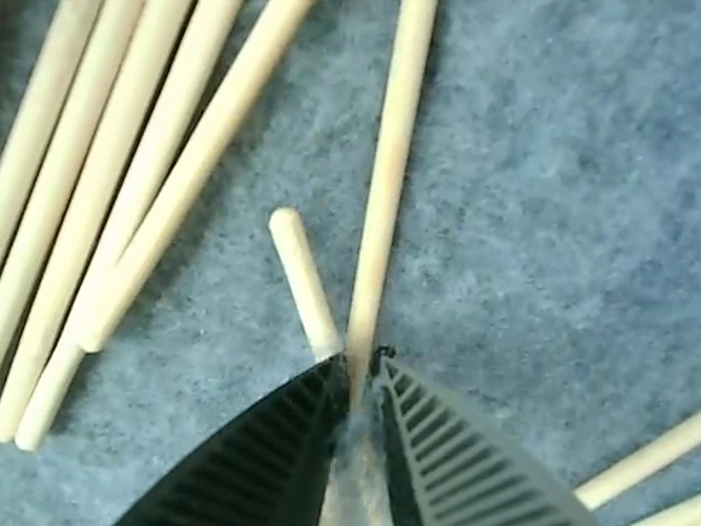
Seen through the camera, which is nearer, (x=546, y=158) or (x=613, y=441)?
(x=546, y=158)

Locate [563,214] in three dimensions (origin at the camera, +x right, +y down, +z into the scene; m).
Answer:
(0.040, -0.009, 0.118)

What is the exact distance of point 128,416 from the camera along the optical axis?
0.482ft

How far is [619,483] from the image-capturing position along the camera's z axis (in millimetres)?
145

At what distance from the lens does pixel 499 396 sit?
139 millimetres

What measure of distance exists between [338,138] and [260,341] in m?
0.047

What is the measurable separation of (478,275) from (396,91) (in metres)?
0.040

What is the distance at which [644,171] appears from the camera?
114 millimetres

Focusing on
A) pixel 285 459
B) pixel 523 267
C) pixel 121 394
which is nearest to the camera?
pixel 285 459

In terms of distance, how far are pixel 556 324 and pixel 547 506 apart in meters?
0.051

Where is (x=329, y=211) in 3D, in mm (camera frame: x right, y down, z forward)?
(-4, -10, 121)

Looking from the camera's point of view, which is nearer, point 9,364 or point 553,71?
point 553,71

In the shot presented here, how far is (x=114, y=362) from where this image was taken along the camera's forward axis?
0.140 m

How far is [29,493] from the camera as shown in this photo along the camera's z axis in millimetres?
160

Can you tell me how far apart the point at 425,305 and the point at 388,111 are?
0.133ft

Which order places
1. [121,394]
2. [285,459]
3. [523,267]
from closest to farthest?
[285,459]
[523,267]
[121,394]

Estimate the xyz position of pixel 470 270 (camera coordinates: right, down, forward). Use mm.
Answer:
(24, 1, 125)

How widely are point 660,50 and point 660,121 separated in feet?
0.039

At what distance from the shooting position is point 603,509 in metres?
0.153

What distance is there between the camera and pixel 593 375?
0.442 feet

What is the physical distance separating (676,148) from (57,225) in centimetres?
11.3

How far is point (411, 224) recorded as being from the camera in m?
0.121
